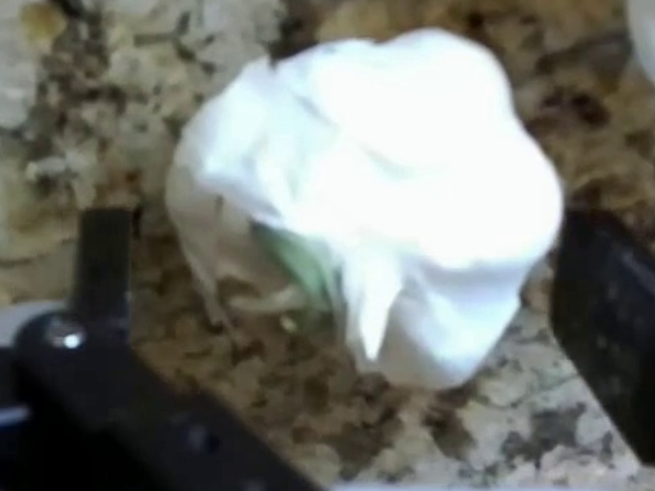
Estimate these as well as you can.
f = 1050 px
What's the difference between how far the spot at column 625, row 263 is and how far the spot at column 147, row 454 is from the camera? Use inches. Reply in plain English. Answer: The spot at column 625, row 263 sits 2.3in further back.
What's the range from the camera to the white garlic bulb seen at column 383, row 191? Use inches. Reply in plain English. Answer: 5.1in or so.
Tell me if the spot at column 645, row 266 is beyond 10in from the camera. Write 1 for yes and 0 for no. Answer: 0
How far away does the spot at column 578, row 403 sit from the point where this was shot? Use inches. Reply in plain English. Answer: About 7.9in from the camera.
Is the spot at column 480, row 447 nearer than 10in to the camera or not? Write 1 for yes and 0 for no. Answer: 1
